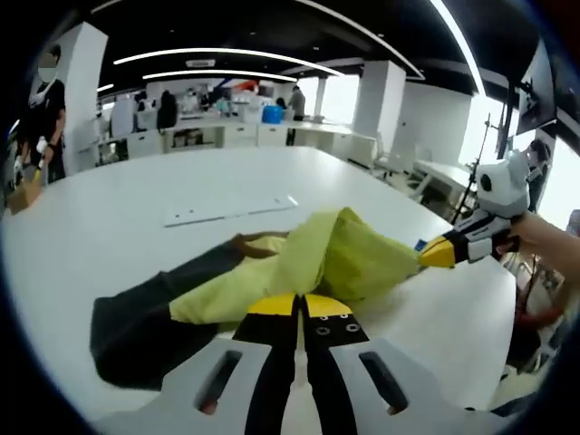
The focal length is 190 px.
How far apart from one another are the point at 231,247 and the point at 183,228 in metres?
0.12

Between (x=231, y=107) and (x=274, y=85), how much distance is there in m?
1.85

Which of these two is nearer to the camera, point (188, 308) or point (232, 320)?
point (188, 308)

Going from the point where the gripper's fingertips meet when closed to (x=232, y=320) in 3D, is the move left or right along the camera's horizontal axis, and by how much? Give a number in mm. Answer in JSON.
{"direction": "left", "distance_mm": 70}

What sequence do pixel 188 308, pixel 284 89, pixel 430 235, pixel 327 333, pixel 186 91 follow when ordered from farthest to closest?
1. pixel 284 89
2. pixel 186 91
3. pixel 430 235
4. pixel 188 308
5. pixel 327 333

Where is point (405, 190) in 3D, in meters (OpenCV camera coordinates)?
(1.375, -0.302, 2.180)

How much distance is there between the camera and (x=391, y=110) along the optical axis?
130.04 inches

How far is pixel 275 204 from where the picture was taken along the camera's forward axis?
1.434 feet

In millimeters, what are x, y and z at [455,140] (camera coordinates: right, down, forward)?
(3297, -1558, 2793)

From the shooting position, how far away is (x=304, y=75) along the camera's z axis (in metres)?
5.30

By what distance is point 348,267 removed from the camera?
18.3 centimetres

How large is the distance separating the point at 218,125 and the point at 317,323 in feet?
7.67

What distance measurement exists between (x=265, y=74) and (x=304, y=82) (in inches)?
52.62

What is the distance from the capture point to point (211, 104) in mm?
4503

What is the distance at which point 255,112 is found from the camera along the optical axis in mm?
2089

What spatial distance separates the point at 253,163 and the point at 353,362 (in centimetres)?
69.1

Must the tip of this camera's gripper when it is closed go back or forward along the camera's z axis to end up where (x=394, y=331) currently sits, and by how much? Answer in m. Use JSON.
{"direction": "forward", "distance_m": 0.068}

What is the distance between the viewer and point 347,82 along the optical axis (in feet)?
13.89

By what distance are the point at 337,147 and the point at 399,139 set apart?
2152 millimetres

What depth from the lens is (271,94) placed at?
5342 mm

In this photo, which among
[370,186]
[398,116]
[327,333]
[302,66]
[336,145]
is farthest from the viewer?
[302,66]

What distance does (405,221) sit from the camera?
1.507 ft

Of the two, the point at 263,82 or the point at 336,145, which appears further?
the point at 263,82

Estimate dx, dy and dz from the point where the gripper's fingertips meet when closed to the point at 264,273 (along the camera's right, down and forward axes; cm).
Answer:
(-3.8, 2.0, 9.5)

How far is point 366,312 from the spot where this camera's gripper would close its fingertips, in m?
0.15

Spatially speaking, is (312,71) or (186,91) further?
(312,71)

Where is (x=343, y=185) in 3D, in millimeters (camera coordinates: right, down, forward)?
(149, -94, 609)
